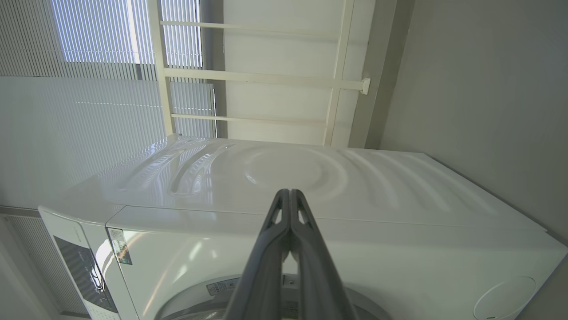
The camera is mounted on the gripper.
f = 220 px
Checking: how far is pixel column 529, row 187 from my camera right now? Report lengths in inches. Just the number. 15.7
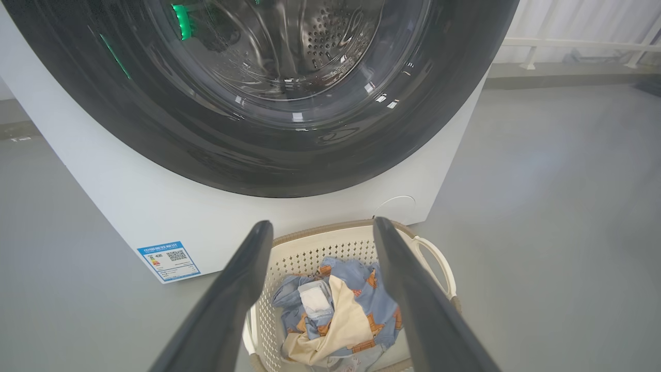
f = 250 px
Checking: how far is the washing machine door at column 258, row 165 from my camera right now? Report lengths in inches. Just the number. 12.8
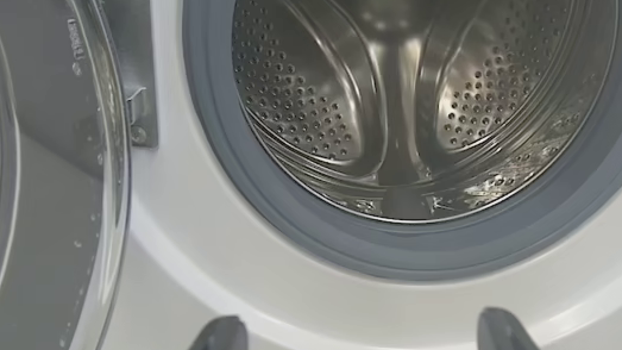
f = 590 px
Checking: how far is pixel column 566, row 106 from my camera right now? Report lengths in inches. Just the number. 17.4
